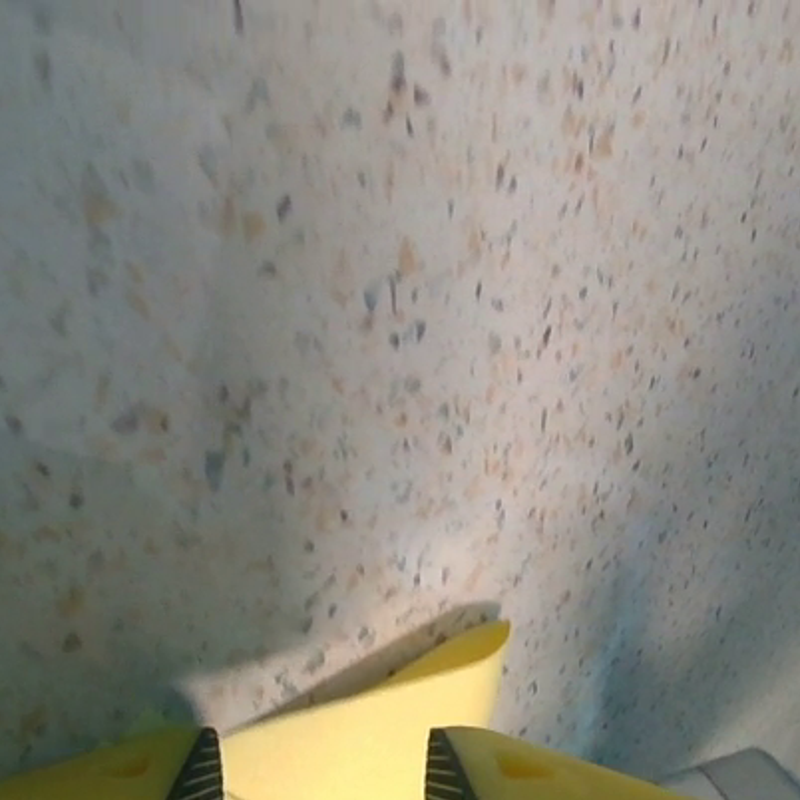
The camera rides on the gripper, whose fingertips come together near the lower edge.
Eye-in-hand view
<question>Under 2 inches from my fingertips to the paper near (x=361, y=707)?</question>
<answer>Yes.</answer>
